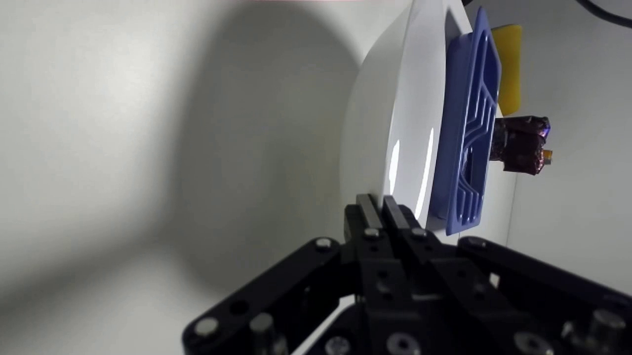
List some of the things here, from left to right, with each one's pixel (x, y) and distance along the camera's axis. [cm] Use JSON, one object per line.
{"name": "blue plastic tray", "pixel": [473, 67], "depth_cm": 49.0}
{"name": "purple foil wrapper", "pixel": [518, 142], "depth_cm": 76.6}

